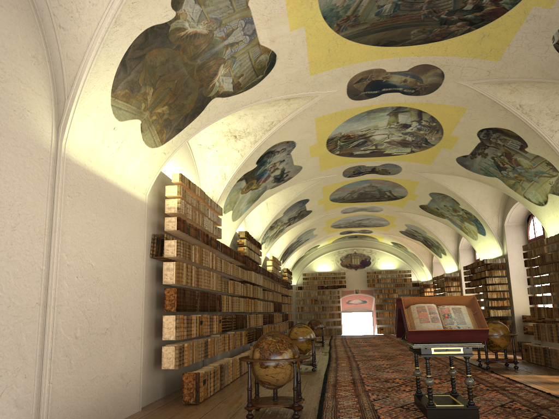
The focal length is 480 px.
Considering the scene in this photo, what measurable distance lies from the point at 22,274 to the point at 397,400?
7.10 m

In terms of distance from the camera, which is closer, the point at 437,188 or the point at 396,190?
the point at 437,188

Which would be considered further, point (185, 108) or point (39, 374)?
point (185, 108)

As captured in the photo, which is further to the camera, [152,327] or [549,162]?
[549,162]

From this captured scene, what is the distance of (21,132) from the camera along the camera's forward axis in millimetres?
6107

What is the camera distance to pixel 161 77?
27.3ft

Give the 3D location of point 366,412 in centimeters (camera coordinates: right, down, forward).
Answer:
(152, 336, 842)

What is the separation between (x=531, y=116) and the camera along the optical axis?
12716mm

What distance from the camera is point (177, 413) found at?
8785 mm

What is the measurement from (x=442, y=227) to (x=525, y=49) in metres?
18.8

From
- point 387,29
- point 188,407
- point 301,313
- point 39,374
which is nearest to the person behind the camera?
point 39,374

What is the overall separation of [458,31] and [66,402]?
32.4 ft

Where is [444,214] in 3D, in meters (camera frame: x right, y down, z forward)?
(8.21, -0.22, 24.16)

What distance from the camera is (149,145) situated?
9317mm

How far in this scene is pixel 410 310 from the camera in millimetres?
8146

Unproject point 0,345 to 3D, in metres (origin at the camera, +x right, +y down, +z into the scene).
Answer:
(-3.20, 1.45, 5.56)

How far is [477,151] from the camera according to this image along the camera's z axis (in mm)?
15917

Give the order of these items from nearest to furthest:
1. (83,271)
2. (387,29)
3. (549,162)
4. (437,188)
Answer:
(83,271)
(387,29)
(549,162)
(437,188)

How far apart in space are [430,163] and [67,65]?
14490 millimetres

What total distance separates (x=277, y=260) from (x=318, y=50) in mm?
18298

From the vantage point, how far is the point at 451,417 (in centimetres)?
770

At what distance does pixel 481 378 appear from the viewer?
12098mm

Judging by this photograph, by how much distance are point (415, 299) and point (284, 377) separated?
264 centimetres
